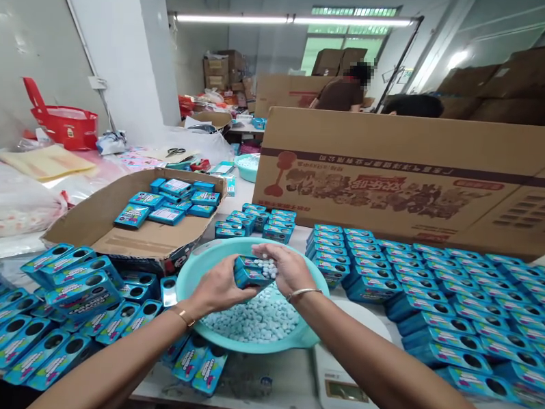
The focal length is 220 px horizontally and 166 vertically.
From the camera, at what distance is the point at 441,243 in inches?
34.03

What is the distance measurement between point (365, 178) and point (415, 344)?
1.699ft

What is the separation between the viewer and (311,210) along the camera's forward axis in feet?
2.61

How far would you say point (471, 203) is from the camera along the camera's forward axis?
725 millimetres

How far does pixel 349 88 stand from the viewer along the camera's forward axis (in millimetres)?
2105

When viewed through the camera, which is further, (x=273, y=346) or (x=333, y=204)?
(x=333, y=204)

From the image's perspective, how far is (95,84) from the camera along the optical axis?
1246 mm

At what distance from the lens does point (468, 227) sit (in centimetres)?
79.8

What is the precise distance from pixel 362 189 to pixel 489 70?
146.75 inches

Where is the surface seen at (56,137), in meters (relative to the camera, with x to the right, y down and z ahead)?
(-0.984, -0.409, 0.833)

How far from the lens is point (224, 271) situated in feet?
1.22

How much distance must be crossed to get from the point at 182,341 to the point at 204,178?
2.326 ft

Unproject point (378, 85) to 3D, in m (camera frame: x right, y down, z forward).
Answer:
(2.736, -4.180, 6.278)

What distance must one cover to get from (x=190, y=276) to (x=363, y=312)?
1.295 ft

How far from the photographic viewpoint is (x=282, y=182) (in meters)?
0.72

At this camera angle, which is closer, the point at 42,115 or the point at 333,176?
the point at 333,176

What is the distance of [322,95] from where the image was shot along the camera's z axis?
2.12m

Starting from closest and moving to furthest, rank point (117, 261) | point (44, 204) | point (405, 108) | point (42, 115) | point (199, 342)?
point (199, 342) → point (117, 261) → point (44, 204) → point (42, 115) → point (405, 108)

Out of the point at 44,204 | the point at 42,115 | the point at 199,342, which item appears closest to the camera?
the point at 199,342

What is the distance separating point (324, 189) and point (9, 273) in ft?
3.06

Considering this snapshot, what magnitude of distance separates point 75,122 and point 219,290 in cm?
113.0

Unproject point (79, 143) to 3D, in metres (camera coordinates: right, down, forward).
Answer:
(-0.901, -0.384, 0.873)

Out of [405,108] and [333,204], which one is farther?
[405,108]
